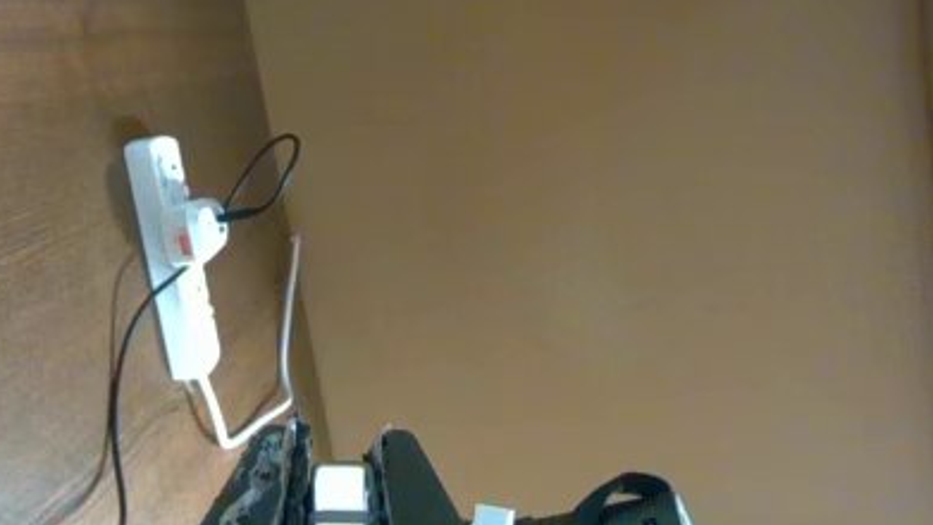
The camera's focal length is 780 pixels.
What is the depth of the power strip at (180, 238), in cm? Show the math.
True span ~ 20.5 cm
Opposite edges: (161, 138), (206, 374)
Span in the image = sqrt((206 - 161)**2 + (374 - 138)**2) = 240 px
Distance from the camera = focal length * true span / span in the image = 780 * 20.5 / 240 = 66.6 cm
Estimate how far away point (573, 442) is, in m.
1.008
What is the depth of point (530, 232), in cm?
97.4
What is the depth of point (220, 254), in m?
0.797
